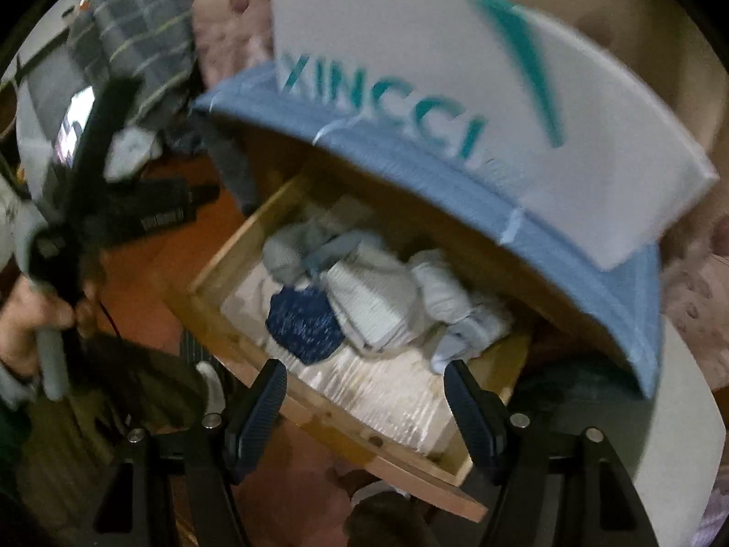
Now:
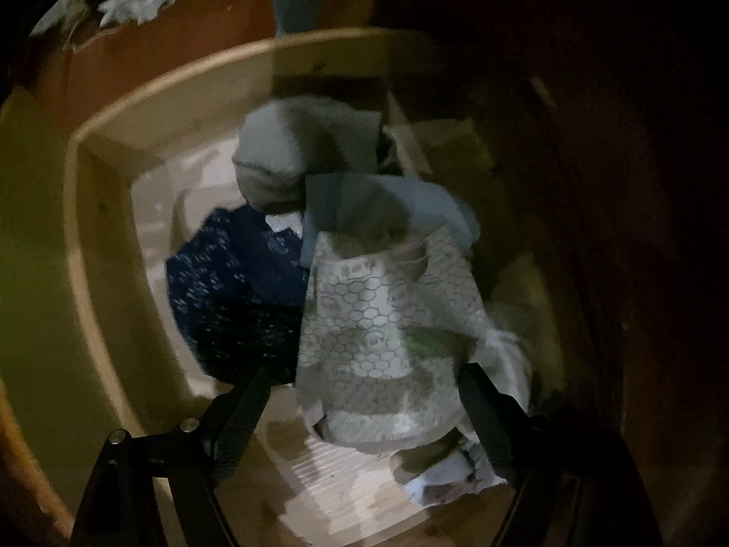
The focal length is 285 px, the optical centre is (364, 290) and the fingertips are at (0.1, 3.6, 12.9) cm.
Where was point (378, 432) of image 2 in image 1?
[389, 330]
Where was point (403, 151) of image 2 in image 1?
[333, 224]
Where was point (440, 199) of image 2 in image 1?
[357, 235]
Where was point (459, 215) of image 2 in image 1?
[368, 235]
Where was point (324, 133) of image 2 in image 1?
[298, 239]
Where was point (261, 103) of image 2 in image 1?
[264, 242]
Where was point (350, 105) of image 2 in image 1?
[298, 219]
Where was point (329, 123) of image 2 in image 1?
[297, 234]
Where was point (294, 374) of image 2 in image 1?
[341, 331]
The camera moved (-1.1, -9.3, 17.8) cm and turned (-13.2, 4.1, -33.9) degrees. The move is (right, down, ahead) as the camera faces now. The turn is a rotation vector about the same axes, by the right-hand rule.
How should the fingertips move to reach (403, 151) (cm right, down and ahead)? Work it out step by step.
In image 1: (333, 224)
Lens distortion: too large to triangulate
Estimated depth ≈ 20.1 cm
Right of the camera ≈ 3.0 cm
Down from the camera ≈ -10.8 cm
From the fingertips = (right, down, depth) - fingertips = (3.0, -10.8, 20.1) - (0.1, 3.6, 12.9) = (2.9, -14.4, 7.2) cm
If I closed now, would that point be between the fingertips? no
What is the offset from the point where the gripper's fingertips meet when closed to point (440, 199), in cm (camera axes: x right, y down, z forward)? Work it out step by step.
In image 1: (357, 235)
Lens distortion: small
Corrected for the turn = (357, 235) rotated by (13.2, -4.1, 33.9) degrees = (391, 166)
Shift in x = 391 - 440 = -49 px
Pixels from centre = 391 - 364 = 27 px
Depth = (focal length * move right - pixels from centre * move ahead) / shift = (285 * (-1.1) - 27 * 17.8) / (-49) = (-313.5 - 480.6) / (-49) = -794.1 / (-49) = 16.2 cm
Right of the camera ≈ 4.6 cm
Down from the camera ≈ -5.6 cm
From the fingertips = (right, down, depth) - fingertips = (4.6, -5.6, 16.2) - (0.1, 3.6, 12.9) = (4.5, -9.2, 3.3) cm
If I closed now, would that point be between the fingertips? no
